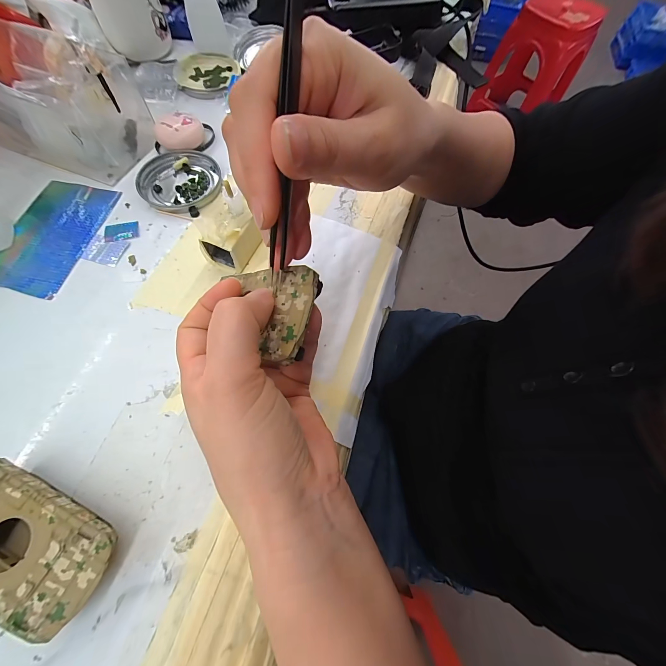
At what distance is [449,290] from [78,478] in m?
1.198

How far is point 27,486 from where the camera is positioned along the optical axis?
0.531 feet

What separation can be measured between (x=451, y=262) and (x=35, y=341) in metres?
1.216

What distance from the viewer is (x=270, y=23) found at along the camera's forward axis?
374mm

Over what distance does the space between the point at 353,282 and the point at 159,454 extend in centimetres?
19.7

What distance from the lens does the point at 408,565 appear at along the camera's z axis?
32.0cm

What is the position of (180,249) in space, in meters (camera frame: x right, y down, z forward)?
(-0.139, -0.076, 0.256)

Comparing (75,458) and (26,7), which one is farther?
(26,7)

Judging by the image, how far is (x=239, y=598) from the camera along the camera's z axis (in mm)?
159

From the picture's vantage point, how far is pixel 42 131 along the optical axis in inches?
9.72

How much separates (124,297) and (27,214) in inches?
5.66

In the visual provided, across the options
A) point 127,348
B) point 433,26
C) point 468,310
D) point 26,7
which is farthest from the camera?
point 468,310

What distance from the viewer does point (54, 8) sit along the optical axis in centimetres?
29.2

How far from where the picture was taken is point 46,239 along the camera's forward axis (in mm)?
253

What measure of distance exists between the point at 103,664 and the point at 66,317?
0.739 ft

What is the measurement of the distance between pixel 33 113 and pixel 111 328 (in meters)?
0.188

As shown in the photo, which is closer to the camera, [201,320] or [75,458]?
[201,320]

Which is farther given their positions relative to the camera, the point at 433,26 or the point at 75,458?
the point at 433,26

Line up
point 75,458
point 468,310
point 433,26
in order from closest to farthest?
1. point 75,458
2. point 433,26
3. point 468,310

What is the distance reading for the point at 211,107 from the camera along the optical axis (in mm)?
346

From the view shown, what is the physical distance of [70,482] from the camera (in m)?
0.182

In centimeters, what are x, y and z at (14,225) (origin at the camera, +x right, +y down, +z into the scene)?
(-29.5, -10.0, 26.0)

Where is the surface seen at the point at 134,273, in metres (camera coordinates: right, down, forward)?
(-0.174, -0.052, 0.245)
